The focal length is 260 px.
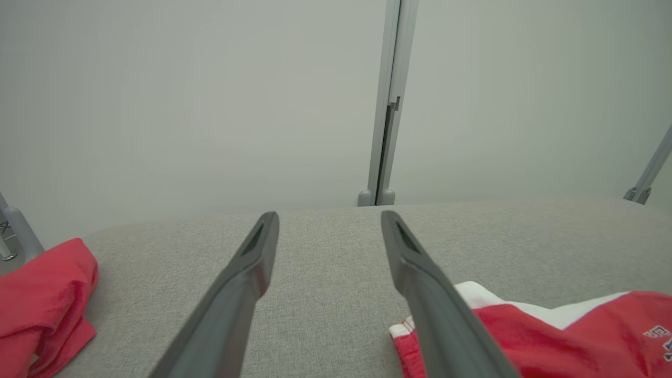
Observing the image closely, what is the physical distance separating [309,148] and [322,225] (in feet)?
1.166

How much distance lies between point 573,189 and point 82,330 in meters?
1.289

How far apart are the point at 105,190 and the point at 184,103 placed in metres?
0.327

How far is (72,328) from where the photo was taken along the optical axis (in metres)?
0.200

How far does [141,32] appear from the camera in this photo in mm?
511

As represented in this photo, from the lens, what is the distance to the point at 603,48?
2.193 ft

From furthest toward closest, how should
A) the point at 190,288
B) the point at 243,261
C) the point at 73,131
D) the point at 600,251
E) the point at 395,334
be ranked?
the point at 73,131 > the point at 600,251 > the point at 190,288 > the point at 395,334 > the point at 243,261

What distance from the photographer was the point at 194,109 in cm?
59.9

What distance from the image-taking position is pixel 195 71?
56.2 centimetres

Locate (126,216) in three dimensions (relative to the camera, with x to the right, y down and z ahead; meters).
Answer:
(-0.580, 0.039, 0.693)

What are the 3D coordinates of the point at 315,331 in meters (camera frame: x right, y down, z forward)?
(-0.018, 0.114, 0.224)

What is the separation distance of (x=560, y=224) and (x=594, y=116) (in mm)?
649

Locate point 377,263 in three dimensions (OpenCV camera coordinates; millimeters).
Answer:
(48, 72, 302)

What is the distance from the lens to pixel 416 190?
806mm

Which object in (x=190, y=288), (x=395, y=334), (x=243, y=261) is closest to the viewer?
(x=243, y=261)

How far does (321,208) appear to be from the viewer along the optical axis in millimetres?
778

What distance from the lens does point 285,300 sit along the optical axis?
0.253m

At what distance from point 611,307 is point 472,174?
645 mm

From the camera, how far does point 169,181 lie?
26.36 inches

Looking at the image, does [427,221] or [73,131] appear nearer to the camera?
[427,221]

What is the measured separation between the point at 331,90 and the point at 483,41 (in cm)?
39.7

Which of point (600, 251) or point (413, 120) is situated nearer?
point (600, 251)

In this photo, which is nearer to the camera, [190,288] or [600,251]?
[190,288]
